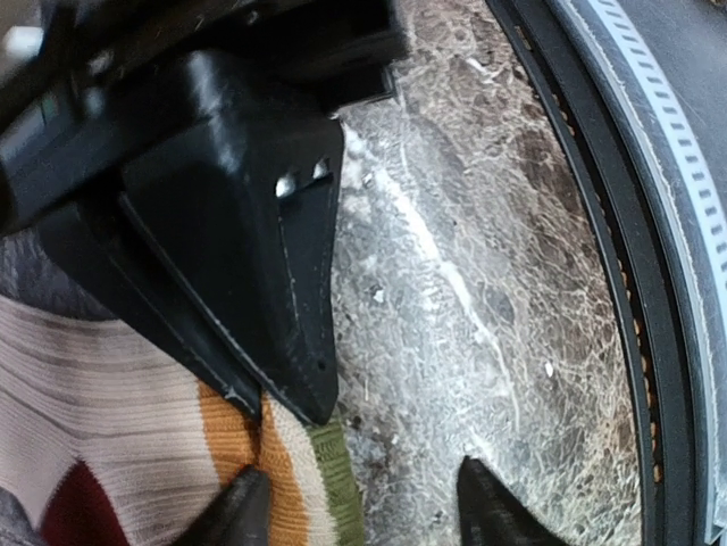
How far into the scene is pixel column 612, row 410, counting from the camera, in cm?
Approximately 13.2 cm.

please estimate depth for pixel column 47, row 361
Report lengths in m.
About 0.099 m from the camera.

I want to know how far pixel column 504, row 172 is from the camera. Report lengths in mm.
Depth: 143 mm.

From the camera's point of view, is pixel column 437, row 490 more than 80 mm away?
yes

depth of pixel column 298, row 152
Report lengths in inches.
The depth is 2.6 in.

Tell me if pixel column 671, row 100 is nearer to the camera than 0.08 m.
no

